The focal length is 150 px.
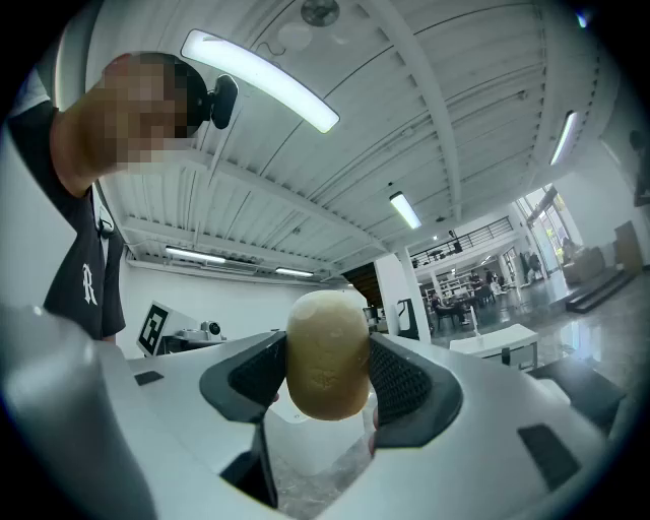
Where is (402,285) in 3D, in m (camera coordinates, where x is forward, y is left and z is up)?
(4.642, -2.510, -0.872)

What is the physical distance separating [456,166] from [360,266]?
3627mm

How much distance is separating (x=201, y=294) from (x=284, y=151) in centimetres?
387.0

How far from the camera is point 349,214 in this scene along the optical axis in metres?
2.57

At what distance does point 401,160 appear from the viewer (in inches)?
63.20

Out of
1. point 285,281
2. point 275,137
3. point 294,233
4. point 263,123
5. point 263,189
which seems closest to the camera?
point 263,123

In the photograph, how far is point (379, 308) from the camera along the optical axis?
4833mm

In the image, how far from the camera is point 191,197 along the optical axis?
1.61 metres

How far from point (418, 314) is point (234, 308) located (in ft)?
15.18

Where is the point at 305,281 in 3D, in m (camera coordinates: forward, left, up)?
(5.206, 0.689, -0.783)

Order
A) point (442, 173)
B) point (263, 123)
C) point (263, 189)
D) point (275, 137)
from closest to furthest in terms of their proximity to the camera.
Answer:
point (263, 123), point (275, 137), point (263, 189), point (442, 173)

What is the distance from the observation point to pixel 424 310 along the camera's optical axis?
9.970ft

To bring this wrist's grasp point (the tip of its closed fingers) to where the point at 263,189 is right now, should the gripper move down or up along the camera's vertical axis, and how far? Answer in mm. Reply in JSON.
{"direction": "up", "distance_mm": 849}

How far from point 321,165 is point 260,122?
78.8 centimetres

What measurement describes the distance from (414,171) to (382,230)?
154.1 centimetres

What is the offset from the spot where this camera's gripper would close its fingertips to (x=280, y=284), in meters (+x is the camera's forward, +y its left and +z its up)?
(4.748, 1.439, -0.789)

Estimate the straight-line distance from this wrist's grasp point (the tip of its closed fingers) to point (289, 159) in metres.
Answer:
1.83

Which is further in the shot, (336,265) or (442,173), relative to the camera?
(336,265)

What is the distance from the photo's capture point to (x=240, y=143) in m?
1.19

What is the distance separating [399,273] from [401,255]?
53.79 inches

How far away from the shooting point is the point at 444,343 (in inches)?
100.57

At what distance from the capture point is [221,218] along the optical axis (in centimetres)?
213.9

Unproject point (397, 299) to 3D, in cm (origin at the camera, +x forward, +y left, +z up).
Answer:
(423.7, -214.4, -118.9)

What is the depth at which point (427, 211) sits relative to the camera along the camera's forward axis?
2.67m

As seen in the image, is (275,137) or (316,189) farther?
(316,189)

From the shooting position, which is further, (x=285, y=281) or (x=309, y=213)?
(x=285, y=281)

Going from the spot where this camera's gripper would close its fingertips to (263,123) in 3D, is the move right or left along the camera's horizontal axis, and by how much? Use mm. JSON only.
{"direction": "left", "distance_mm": 551}
